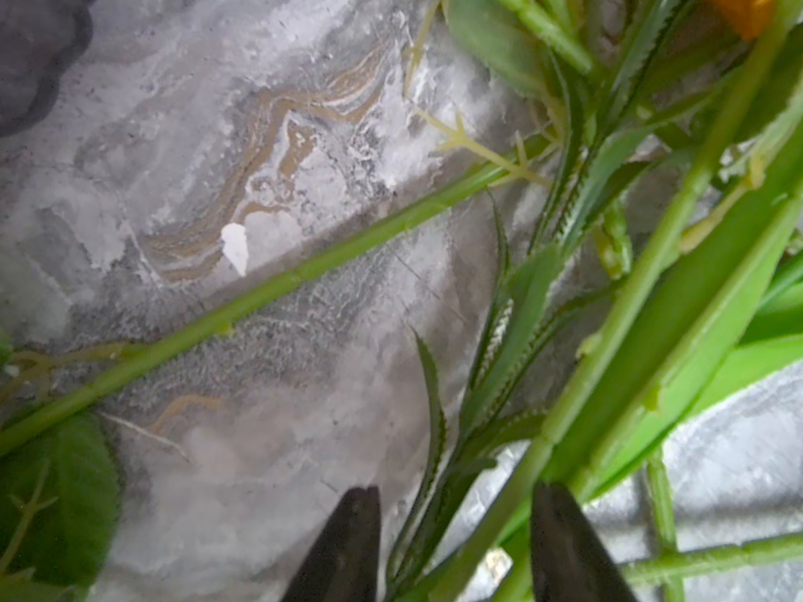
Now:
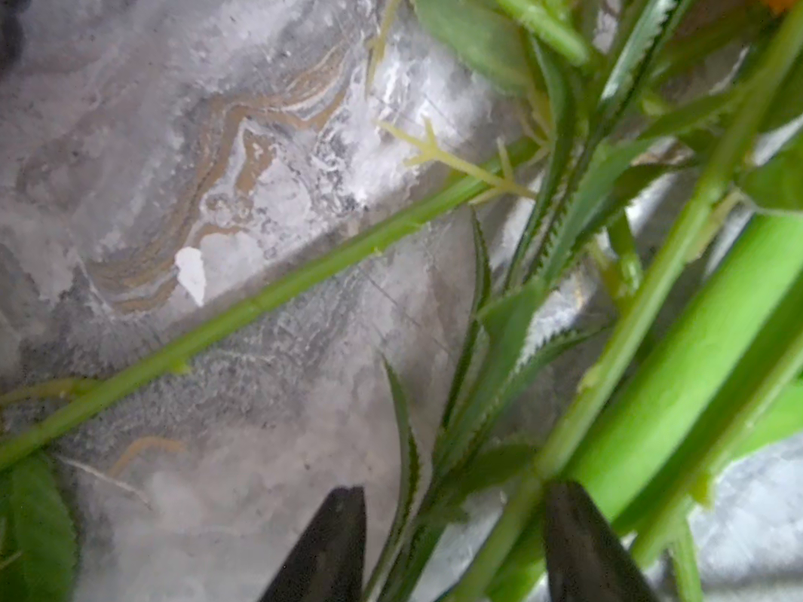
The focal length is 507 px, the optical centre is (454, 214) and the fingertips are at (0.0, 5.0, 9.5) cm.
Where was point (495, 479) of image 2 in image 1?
[511, 437]
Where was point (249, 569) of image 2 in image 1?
[279, 517]
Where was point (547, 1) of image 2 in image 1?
[560, 20]
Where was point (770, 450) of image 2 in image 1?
[732, 407]
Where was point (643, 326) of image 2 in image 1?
[637, 304]
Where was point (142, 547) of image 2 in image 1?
[178, 497]
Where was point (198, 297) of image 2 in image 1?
[241, 268]
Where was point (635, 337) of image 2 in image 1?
[630, 313]
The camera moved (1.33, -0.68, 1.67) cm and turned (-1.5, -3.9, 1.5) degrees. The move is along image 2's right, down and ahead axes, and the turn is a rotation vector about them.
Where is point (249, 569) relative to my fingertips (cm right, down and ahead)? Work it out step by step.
In image 1: (279, 517)
Lens distortion: small
Corrected for the turn = (279, 517) rotated by (1.5, 3.9, -1.5) degrees = (327, 497)
Disparity in x = 327 - 249 = 78 px
Pixels from centre = 327 - 454 = -127 px
Depth = (focal length * move right - pixels from centre * move ahead) / disparity = (507 * 1.33 - (-127) * 1.67) / 78 = (674.31 - (-212.09)) / 78 = 886.4 / 78 = 11.4 cm
Right of the camera: about -4.6 cm
Down from the camera: about 7.5 cm
Offset = (right, down, depth) - fingertips = (-4.6, 7.5, 11.4) - (0.0, 5.0, 9.5) = (-4.6, 2.5, 1.9) cm
Between the fingers? no
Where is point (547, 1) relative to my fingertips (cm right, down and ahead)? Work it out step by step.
In image 1: (560, 20)
Lens distortion: small
Corrected for the turn = (560, 20) rotated by (1.5, 3.9, -1.5) degrees = (592, -2)
Disparity in x = 592 - 547 = 45 px
Pixels from centre = 592 - 454 = 138 px
Depth = (focal length * move right - pixels from centre * move ahead) / disparity = (507 * 1.33 - 138 * 1.67) / 45 = (674.31 - 230.46) / 45 = 443.85 / 45 = 9.9 cm
Right of the camera: about 1.8 cm
Down from the camera: about -3.9 cm
Offset = (right, down, depth) - fingertips = (1.8, -3.9, 9.9) - (0.0, 5.0, 9.5) = (1.8, -8.9, 0.4) cm
Between the fingers? no
